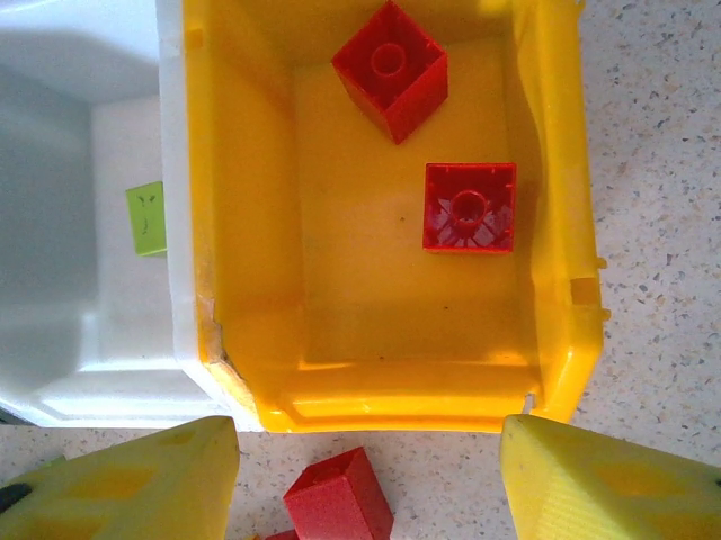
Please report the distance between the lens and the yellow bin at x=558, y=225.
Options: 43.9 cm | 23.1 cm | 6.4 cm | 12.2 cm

12.2 cm

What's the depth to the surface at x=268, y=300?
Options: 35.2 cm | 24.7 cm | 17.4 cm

17.4 cm

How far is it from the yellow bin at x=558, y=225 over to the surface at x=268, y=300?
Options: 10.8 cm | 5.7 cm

10.8 cm

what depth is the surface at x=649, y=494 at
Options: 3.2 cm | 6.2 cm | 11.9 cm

6.2 cm

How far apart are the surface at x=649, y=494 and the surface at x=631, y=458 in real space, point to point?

0.8 cm.

